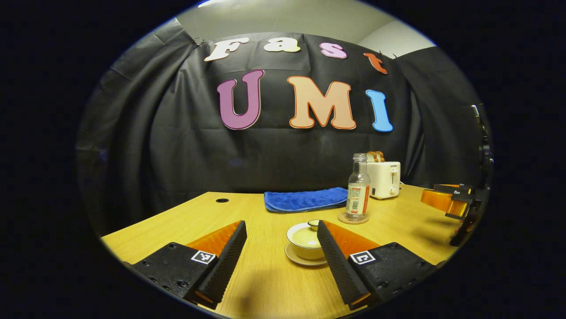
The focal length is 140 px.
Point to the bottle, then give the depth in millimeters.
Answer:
(358, 188), 292 millimeters

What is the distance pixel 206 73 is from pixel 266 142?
0.598 metres

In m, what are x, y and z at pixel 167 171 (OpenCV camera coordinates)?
(-0.533, 0.045, 0.505)

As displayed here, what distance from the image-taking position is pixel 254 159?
0.615 meters

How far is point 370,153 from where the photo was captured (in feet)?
1.876

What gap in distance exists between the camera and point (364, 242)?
0.083 metres

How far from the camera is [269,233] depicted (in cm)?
27.4

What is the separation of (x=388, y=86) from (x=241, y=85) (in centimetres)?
96.1

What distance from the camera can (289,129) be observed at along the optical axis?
0.602 meters

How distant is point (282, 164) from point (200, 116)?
0.482 metres

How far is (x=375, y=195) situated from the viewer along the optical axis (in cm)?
45.3

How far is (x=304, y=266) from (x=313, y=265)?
0.019 metres

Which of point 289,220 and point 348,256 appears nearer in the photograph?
point 348,256

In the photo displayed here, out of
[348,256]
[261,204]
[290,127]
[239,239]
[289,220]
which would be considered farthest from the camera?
[290,127]

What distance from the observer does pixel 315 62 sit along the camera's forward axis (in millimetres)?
598

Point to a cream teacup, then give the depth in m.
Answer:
(304, 239), 0.165 m

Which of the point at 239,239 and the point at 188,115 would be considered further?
the point at 188,115

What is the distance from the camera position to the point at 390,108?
2.059 ft

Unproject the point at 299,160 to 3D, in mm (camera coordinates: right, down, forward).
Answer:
(77, -13, 620)

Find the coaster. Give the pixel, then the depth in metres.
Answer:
(342, 219), 0.316 metres
